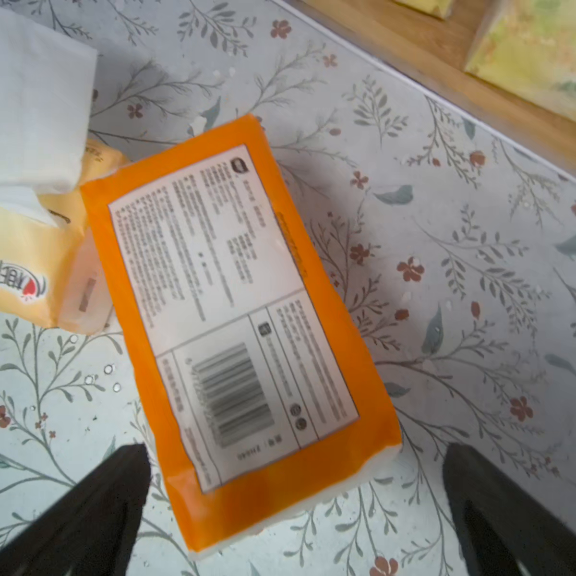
**The bright orange tissue pack at pixel (269, 406), left or right of the fingertips, and how much?**
11 millimeters left

**How far must I push the gripper forward so the fingertips line up with the bright orange tissue pack at pixel (269, 406)?**
32 millimeters

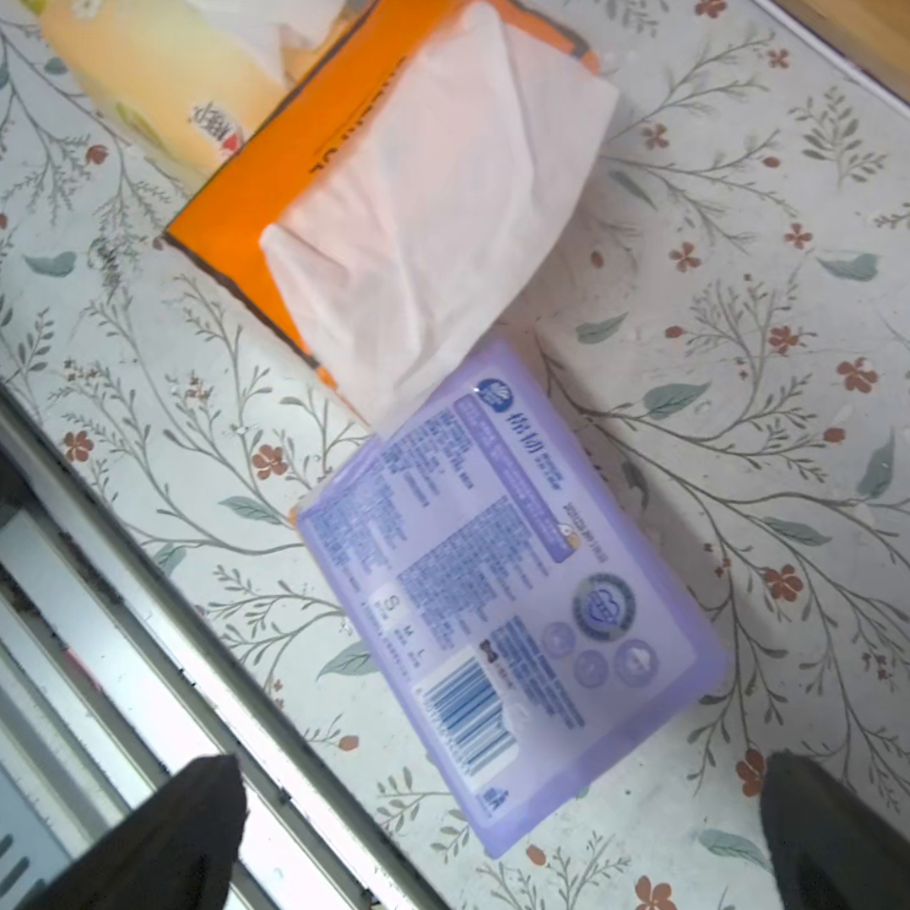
**The lavender tissue pack at pixel (538, 636), left or right of the fingertips, and how much?**
11 millimeters right

**How far must I push the gripper forward so the fingertips line up with the lavender tissue pack at pixel (538, 636)?**
85 millimeters

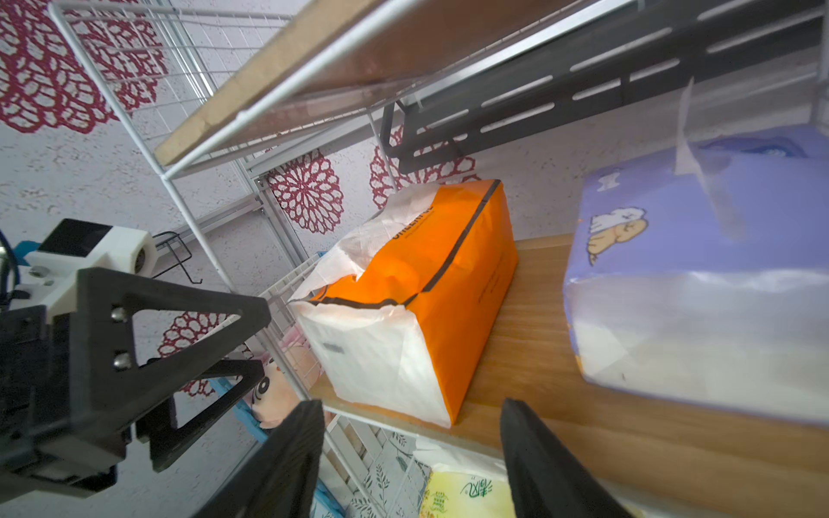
**The lavender tissue pack at pixel (697, 277), left or right of the fingertips, and how much?**
93 millimeters right

**How far must I push the gripper forward so the fingertips line up with the lavender tissue pack at pixel (697, 277)?**
19 millimeters

